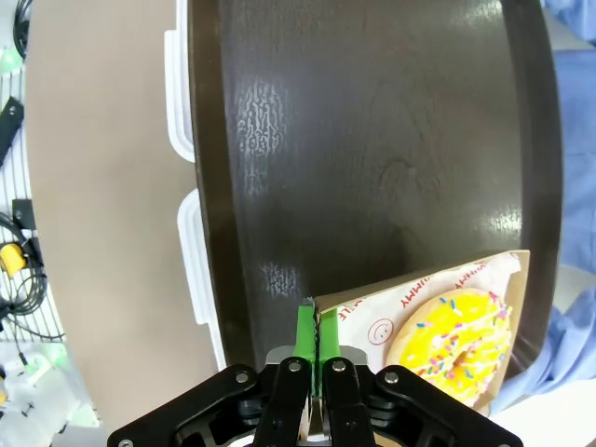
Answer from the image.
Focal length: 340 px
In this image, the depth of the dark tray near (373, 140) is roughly 21.1 cm.
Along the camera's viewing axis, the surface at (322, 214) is 21.4 cm out.
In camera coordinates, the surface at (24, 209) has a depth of 50.0 cm.
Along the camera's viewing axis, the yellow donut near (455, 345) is 15.6 cm out.
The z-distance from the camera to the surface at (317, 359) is 11.4 cm.
